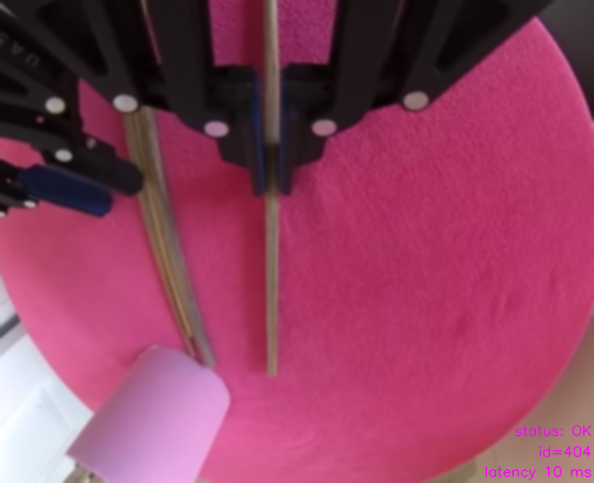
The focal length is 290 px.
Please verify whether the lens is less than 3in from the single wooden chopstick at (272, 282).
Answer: No
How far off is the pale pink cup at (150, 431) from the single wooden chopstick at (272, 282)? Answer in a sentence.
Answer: My estimate is 4.5in.
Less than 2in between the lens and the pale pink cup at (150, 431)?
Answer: No
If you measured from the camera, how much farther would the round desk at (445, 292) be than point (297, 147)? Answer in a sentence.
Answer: The gap is 1.7in.
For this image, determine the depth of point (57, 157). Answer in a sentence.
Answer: I'd estimate 3.3in.
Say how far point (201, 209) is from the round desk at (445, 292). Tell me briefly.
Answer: approx 5.1in
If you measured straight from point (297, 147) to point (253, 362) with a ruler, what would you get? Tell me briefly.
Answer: Close to 5.5in.
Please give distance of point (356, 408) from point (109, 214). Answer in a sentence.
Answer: That's roughly 8.1in.
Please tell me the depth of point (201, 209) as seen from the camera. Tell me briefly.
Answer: Approximately 5.5in.
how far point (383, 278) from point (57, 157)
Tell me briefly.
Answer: Approximately 6.1in.
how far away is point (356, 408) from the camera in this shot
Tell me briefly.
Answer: Estimated at 6.9in.
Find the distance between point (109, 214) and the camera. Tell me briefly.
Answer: Maybe 6.0in.
